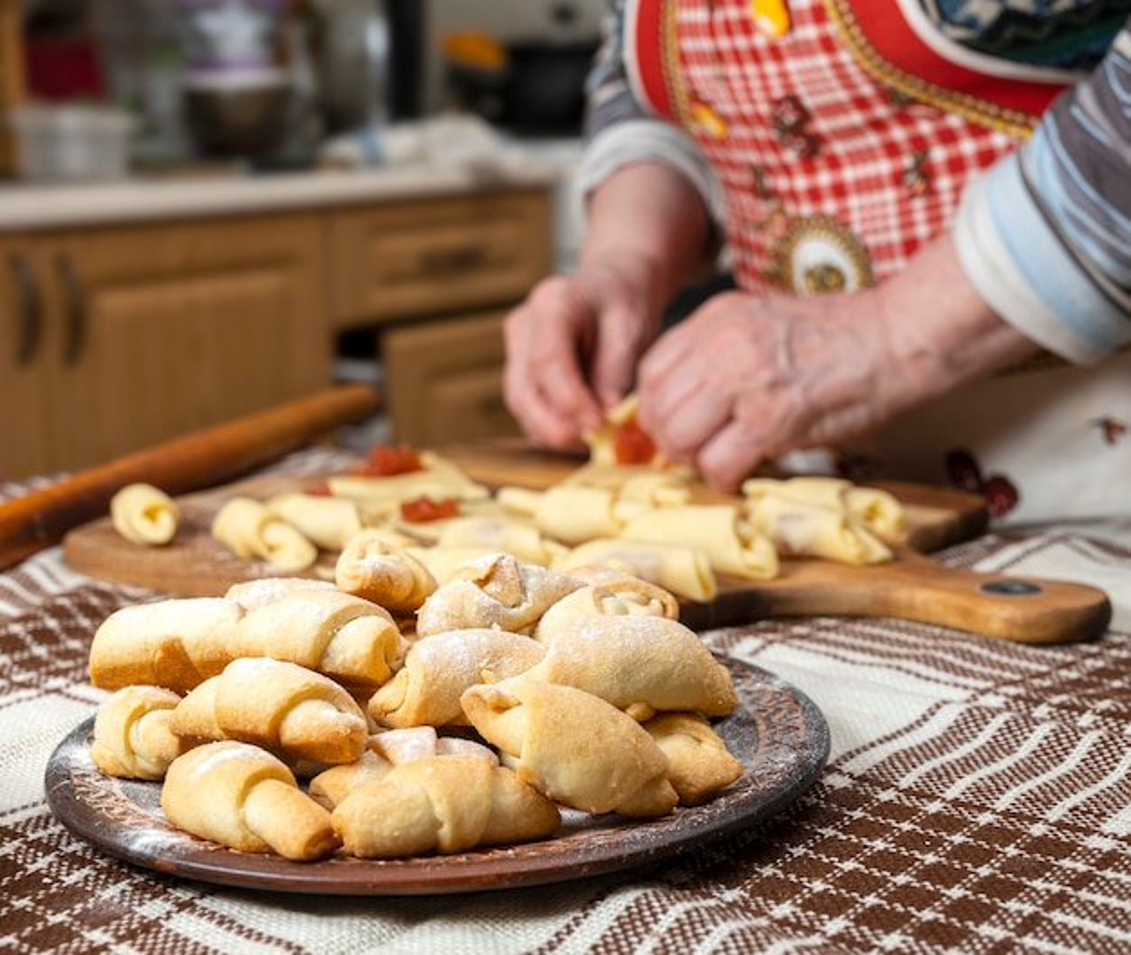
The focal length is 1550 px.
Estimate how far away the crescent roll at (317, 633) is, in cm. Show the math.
Opposite edges: (244, 615), (404, 657)
True size ≈ 6.4 cm
Size in pixels = sqrt((404 - 244)^2 + (657 - 615)^2) = 165 px
Distance = focal length * true size / size in pixels = 1550 * 6.4 / 165 = 60.1 cm
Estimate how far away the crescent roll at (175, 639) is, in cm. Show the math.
Opposite edges: (91, 645), (229, 645)
True size ≈ 5.8 cm
Size in pixels = 229 - 91 = 138 px
Distance = focal length * true size / size in pixels = 1550 * 5.8 / 138 = 65.1 cm
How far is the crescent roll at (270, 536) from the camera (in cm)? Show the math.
Opposite edges: (224, 505), (307, 570)
True size ≈ 7.5 cm
Size in pixels = sqrt((307 - 224)^2 + (570 - 505)^2) = 105 px
Distance = focal length * true size / size in pixels = 1550 * 7.5 / 105 = 110.7 cm
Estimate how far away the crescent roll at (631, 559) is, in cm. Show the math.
Opposite edges: (554, 561), (714, 597)
True size ≈ 10.2 cm
Size in pixels = sqrt((714 - 554)^2 + (597 - 561)^2) = 164 px
Distance = focal length * true size / size in pixels = 1550 * 10.2 / 164 = 96.4 cm
